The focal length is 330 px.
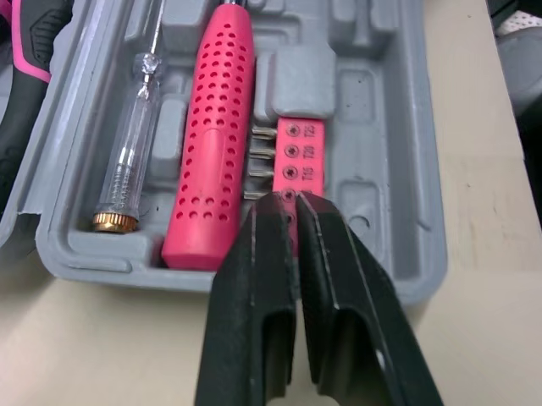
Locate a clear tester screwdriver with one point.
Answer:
(127,161)

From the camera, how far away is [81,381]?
0.349ft

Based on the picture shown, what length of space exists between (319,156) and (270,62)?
4.2 centimetres

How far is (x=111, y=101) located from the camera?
119mm

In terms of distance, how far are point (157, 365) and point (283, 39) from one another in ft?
0.455

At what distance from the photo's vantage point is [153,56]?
132 millimetres

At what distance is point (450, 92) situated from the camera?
0.149 metres

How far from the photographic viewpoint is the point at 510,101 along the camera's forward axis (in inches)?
5.76

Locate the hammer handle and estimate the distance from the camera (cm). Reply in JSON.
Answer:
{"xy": [212, 145], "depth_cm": 10.9}

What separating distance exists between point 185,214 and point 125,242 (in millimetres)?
19

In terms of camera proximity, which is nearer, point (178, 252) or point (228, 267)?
point (228, 267)

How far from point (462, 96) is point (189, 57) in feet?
0.402

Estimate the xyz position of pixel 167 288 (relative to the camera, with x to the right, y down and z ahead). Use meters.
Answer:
(-0.029, 0.025, 0.094)

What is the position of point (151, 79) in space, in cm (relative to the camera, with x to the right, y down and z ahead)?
(-4.7, -4.8, 12.9)

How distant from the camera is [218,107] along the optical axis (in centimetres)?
11.3

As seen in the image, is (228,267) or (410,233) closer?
(228,267)

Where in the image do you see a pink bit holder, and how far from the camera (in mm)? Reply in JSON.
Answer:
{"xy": [296, 148], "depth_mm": 109}

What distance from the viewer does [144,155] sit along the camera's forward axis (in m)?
0.123

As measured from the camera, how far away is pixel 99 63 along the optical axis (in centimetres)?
11.6

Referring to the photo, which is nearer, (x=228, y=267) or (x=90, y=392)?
(x=228, y=267)
